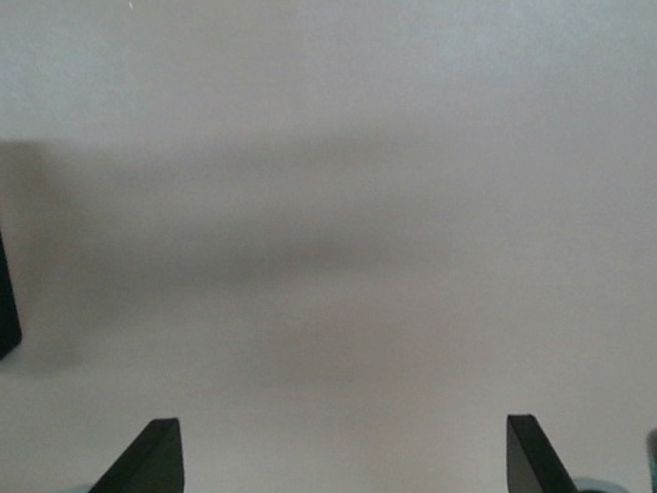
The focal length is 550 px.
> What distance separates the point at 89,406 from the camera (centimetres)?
67.6 centimetres.
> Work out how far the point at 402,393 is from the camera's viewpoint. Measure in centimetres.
60.4 centimetres.
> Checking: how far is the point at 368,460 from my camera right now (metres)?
0.639 metres.
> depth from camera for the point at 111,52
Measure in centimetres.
54.0 centimetres.
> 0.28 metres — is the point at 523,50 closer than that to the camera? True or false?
False.
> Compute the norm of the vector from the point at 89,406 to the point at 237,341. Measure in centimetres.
20.6 centimetres.
